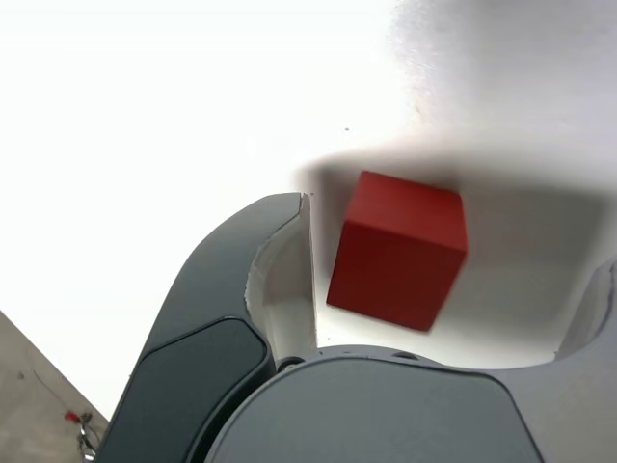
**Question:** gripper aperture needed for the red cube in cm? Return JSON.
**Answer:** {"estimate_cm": 3.8}

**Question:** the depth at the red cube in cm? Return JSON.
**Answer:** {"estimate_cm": 12.0}

